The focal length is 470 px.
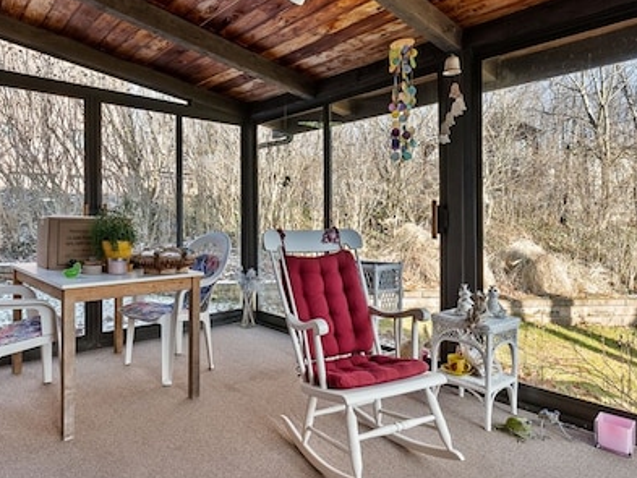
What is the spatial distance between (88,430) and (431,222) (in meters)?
2.57

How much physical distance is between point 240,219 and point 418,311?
2.90m

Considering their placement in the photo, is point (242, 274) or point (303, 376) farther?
point (242, 274)

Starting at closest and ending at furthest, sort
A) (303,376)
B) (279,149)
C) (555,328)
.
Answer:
(303,376) → (555,328) → (279,149)

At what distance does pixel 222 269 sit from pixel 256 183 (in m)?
1.70

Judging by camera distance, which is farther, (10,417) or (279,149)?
(279,149)

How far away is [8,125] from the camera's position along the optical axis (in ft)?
11.0

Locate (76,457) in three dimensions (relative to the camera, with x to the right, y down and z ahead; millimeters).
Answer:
(-1178, 1062, 2169)

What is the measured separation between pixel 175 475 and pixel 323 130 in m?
3.17

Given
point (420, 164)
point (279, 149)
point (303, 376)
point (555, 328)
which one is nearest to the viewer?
point (303, 376)

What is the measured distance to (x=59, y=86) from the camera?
3568 millimetres

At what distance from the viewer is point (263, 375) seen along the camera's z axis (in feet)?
11.3

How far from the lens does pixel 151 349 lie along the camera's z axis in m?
3.99

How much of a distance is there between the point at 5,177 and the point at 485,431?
3.72m

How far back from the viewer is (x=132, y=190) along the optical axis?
4.11m

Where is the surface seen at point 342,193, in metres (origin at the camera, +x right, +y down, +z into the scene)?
(0.19, -0.42, 4.24)

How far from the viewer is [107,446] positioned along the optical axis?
2.29 m

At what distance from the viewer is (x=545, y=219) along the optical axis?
3.08 metres

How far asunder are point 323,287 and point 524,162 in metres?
1.54

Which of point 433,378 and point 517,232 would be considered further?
point 517,232

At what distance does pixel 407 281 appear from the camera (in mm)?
3778

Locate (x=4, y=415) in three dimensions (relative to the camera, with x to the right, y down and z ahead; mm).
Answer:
(-1830, 1029, 2522)

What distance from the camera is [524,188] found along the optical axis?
10.3 feet
